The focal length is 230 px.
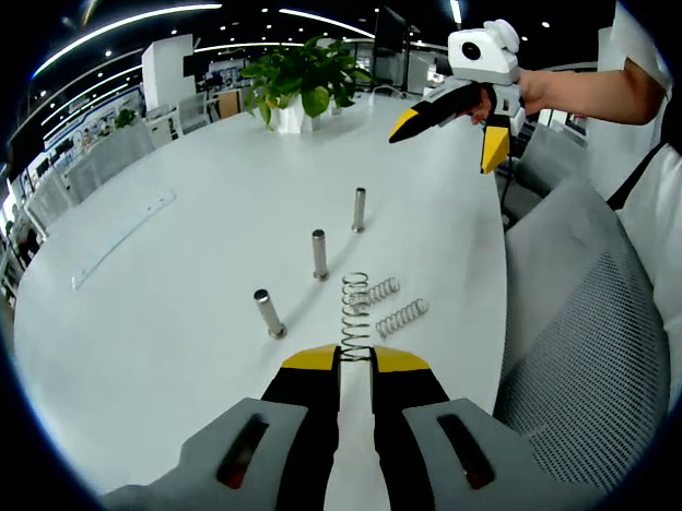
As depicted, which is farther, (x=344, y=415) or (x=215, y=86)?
(x=215, y=86)

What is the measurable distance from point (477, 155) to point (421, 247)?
1.723ft

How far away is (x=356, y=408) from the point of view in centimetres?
15.3

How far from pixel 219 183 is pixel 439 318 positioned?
17.13 inches

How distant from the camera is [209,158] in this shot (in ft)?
1.650

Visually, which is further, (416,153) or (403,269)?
(416,153)

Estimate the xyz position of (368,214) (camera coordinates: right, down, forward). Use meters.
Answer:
(0.040, -0.059, 0.326)

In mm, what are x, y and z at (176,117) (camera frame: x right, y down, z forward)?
(-2016, -1638, 1890)

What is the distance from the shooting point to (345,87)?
1.828ft

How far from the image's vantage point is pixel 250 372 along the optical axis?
0.556 feet

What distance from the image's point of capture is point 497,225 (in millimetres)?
322

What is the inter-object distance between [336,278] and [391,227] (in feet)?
0.378

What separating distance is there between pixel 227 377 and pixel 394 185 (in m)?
0.378

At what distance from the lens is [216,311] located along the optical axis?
209mm

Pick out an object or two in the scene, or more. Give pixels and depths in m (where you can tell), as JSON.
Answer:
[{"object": "spring", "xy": [353, 311]}, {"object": "white counter", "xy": [199, 256], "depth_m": 0.261}]

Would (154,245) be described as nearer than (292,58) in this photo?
Yes

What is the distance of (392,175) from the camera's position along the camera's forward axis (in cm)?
42.0

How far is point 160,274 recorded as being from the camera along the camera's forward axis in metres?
0.235
